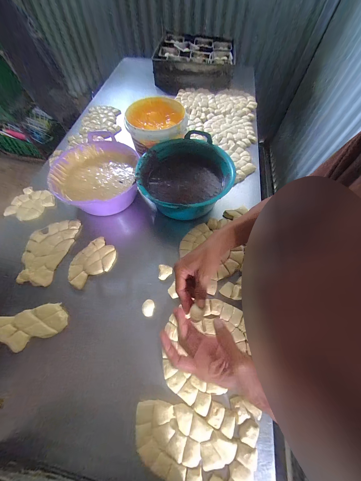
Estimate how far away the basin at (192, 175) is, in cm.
59.5
